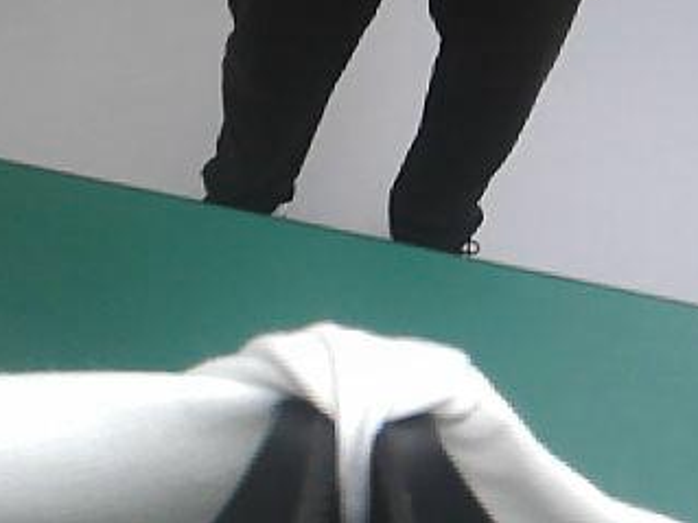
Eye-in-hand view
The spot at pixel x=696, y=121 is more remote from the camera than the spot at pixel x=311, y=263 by 98 centimeters.
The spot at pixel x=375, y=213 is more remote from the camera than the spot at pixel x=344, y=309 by 86 centimeters.
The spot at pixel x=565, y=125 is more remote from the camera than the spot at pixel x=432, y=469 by 152 centimeters.
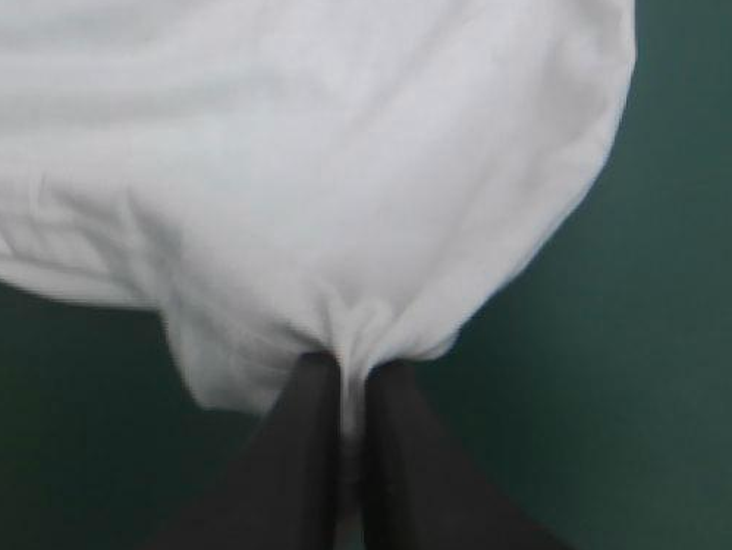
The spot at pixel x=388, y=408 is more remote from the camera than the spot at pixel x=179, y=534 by 3 centimeters.
